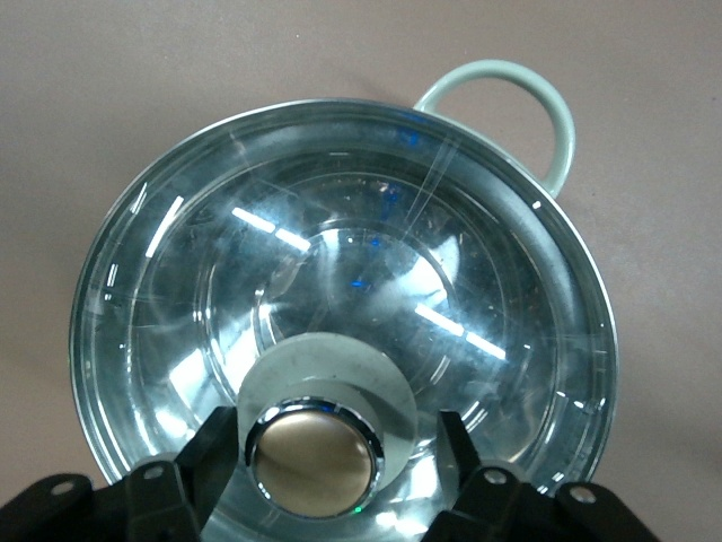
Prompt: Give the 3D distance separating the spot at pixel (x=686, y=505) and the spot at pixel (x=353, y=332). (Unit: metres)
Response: about 0.297 metres

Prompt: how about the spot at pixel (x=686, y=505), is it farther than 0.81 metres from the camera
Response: nope

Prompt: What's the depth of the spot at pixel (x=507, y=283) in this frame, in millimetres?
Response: about 219 millimetres

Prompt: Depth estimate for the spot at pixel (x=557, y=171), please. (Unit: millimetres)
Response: about 194 millimetres

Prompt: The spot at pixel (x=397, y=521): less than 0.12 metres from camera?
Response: nope

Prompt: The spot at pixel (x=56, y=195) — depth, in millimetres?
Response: about 322 millimetres

